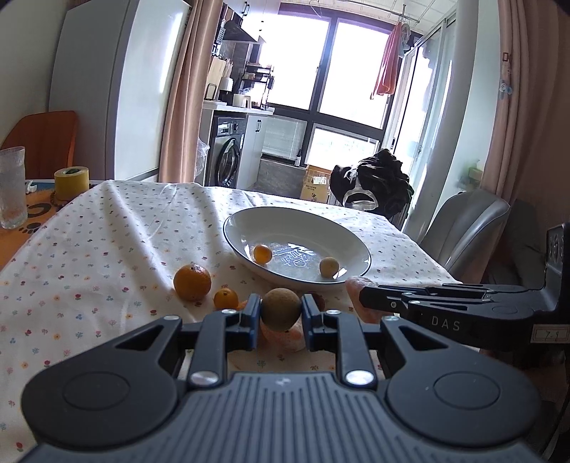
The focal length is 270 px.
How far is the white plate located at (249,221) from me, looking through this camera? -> About 0.400m
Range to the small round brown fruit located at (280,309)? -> About 0.131m
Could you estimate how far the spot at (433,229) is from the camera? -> About 1.236m
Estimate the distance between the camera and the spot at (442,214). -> About 1.188m
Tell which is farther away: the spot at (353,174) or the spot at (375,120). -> The spot at (375,120)
